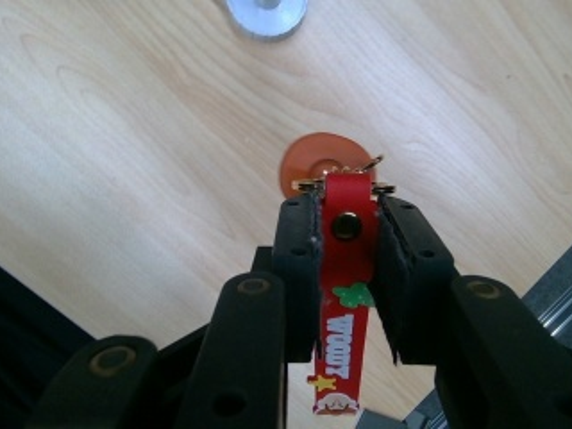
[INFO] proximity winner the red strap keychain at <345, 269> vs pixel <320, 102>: the red strap keychain at <345, 269>
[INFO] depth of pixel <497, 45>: 30.5 cm
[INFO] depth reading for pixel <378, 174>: 31.5 cm
